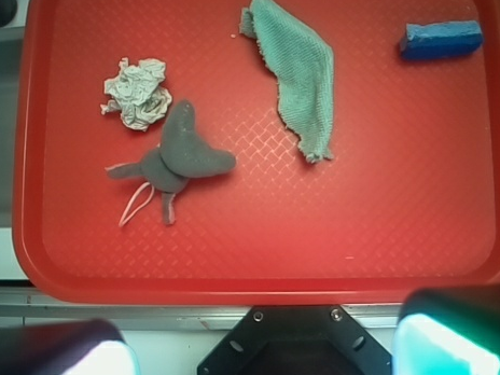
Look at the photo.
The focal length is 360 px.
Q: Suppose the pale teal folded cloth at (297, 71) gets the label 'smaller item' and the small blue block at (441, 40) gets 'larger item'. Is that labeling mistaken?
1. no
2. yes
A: 2.
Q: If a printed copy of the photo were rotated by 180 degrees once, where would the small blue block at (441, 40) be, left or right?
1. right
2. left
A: 2.
